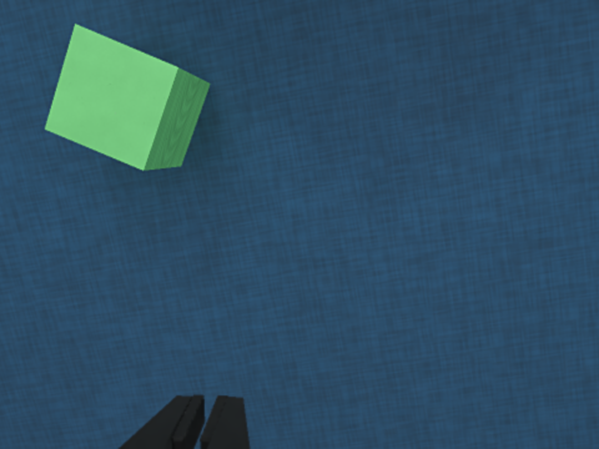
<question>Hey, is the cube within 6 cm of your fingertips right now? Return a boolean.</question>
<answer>false</answer>
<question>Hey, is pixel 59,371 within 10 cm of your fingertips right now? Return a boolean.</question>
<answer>false</answer>
